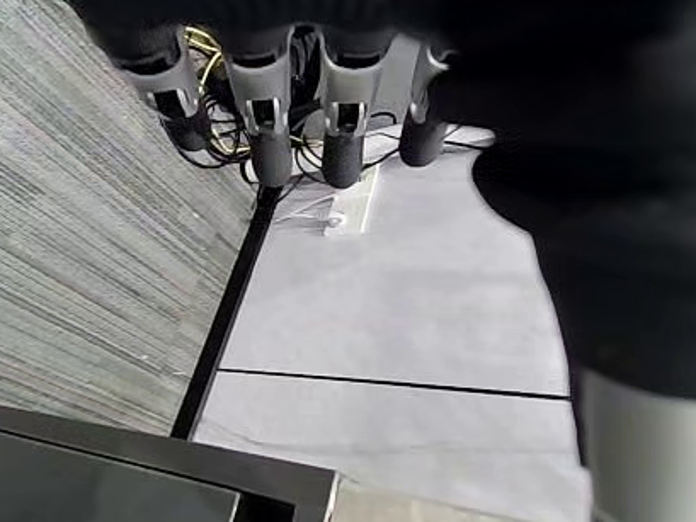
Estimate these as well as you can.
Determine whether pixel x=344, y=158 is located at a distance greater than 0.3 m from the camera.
no

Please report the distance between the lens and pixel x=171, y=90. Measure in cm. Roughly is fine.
13

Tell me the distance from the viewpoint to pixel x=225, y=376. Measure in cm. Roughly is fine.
86

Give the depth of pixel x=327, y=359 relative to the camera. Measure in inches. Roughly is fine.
31

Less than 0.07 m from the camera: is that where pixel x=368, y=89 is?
no

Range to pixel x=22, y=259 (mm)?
662

